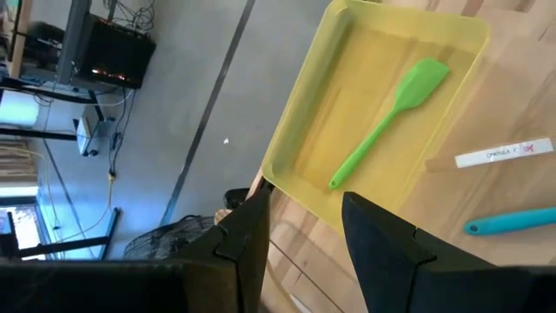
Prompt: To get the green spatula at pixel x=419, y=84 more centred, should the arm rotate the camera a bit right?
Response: yes

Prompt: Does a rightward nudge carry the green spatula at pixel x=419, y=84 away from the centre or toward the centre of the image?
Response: away from the centre

